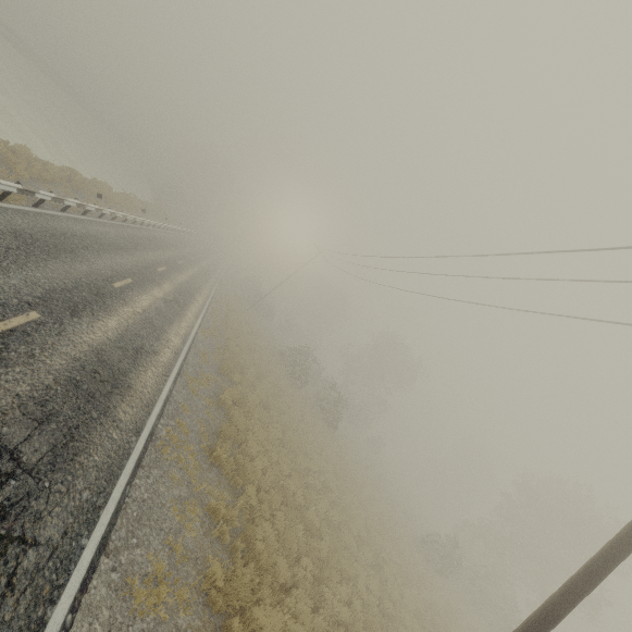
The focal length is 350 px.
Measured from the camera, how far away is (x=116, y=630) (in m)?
5.03

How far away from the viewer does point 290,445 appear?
17500mm

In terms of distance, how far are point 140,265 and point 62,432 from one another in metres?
13.1

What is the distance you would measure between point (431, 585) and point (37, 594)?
2363cm

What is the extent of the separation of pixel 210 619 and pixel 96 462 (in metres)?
3.51

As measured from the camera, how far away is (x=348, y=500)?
62.1ft

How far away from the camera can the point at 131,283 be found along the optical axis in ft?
48.1

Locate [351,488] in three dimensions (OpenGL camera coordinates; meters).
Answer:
(2.09, -10.16, -20.88)

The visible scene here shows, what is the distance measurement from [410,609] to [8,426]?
16.6 metres

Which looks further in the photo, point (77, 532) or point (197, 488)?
point (197, 488)

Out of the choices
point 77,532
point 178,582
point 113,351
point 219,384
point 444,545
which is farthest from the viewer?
point 444,545

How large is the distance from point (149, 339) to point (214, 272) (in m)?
32.2

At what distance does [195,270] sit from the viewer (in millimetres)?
31305

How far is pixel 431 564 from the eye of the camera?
85.3ft

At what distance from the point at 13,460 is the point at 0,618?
2001 millimetres

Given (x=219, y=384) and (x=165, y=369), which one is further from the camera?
(x=219, y=384)

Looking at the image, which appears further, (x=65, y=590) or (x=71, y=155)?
(x=71, y=155)

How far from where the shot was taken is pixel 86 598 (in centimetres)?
494

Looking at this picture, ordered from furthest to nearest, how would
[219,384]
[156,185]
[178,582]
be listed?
[156,185], [219,384], [178,582]

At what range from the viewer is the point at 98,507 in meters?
5.94
